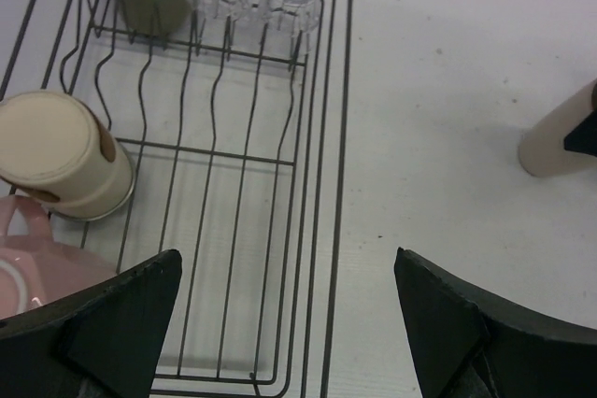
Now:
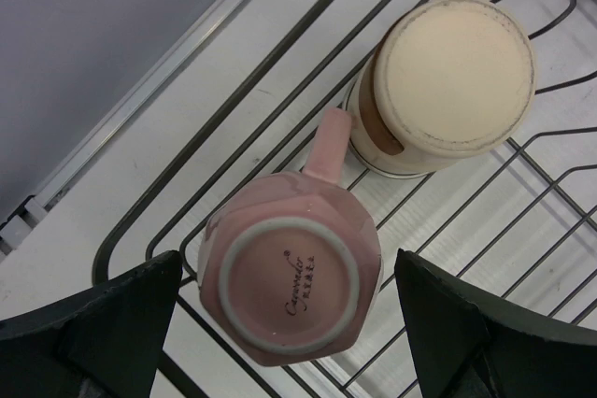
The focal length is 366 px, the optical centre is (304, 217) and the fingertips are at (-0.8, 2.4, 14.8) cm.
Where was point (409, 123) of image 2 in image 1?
[24, 175]
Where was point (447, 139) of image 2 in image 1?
[54, 169]
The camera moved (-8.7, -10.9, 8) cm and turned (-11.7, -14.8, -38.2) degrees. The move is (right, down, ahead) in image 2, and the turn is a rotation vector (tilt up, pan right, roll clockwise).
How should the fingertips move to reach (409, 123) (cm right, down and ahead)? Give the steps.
In image 1: (24, 175)
Lens distortion: small
With the camera's turn undone = (24, 175) rotated by (11.7, 14.8, 38.2) degrees = (230, -19)
Parallax in x = 230 − 409 = -179 px
Pixels from centre = 230 − 304 = -74 px
Depth = (focal length × move right − pixels from centre × move ahead) ÷ parallax = (366 × (-8.7) − (-74) × 8) ÷ (-179) = (-3184.2 − (-592)) ÷ (-179) = -2592.2 ÷ (-179) = 14.5 cm
Right of the camera = (x − centre x) × depth ÷ focal length = (409 − 304) × 14.5 ÷ 366 = 4.2 cm
Down from the camera = (y − centre y) × depth ÷ focal length = (123 − 217) × 14.5 ÷ 366 = -3.7 cm
From the fingertips = (right, down, depth) − fingertips = (4.2, -3.7, 14.5) − (-0.8, 2.4, 14.8) = (5.0, -6.1, -0.3) cm
Would the fingertips close on that exact spot? no
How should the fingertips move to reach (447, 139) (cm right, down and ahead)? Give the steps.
In image 1: (54, 169)
Lens distortion: small
With the camera's turn undone = (54, 169) rotated by (11.7, 14.8, 38.2) degrees = (254, -9)
Parallax in x = 254 − 447 = -193 px
Pixels from centre = 254 − 304 = -50 px
Depth = (focal length × move right − pixels from centre × move ahead) ÷ parallax = (366 × (-8.7) − (-50) × 8) ÷ (-193) = (-3184.2 − (-400)) ÷ (-193) = -2784.2 ÷ (-193) = 14.4 cm
Right of the camera = (x − centre x) × depth ÷ focal length = (447 − 304) × 14.4 ÷ 366 = 5.6 cm
Down from the camera = (y − centre y) × depth ÷ focal length = (139 − 217) × 14.4 ÷ 366 = -3.1 cm
From the fingertips = (right, down, depth) − fingertips = (5.6, -3.1, 14.4) − (-0.8, 2.4, 14.8) = (6.4, -5.5, -0.4) cm
Would the fingertips close on that exact spot? no
